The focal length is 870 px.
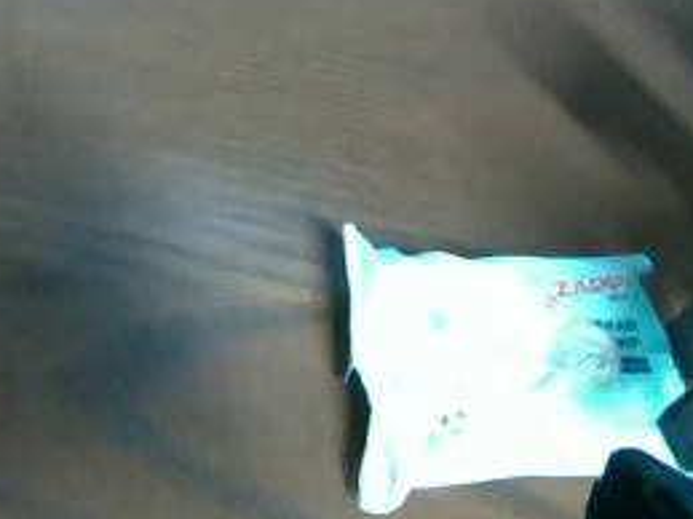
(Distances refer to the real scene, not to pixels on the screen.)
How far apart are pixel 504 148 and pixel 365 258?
4.10 inches

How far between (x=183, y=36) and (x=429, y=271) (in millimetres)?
126

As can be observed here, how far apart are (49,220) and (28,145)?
1.09 inches

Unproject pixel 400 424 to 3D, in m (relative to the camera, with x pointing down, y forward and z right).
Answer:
(0.048, 0.268, 0.015)

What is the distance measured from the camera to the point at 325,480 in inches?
10.75

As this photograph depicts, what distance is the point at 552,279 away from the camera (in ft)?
0.994

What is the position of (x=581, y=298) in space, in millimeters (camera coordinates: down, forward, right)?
(12, 302, 76)

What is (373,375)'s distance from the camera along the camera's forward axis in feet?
0.880

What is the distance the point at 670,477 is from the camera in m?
0.090

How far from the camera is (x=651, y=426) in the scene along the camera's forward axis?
299 mm

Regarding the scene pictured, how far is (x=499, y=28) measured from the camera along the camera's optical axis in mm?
382

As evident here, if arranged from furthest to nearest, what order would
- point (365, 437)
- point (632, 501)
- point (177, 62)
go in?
point (177, 62) > point (365, 437) > point (632, 501)

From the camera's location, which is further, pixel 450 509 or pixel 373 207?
pixel 373 207

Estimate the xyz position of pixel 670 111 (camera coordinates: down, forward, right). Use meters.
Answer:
(-0.067, 0.403, 0.141)

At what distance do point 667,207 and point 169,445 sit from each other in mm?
232

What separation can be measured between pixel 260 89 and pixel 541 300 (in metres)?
0.123

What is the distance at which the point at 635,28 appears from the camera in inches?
16.44

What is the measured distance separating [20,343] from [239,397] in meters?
0.069

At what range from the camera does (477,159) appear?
0.347 m

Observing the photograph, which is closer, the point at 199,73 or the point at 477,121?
the point at 199,73

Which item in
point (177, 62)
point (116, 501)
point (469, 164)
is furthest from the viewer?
point (469, 164)

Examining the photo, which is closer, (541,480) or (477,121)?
(541,480)

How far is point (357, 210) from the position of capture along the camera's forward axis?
316 mm
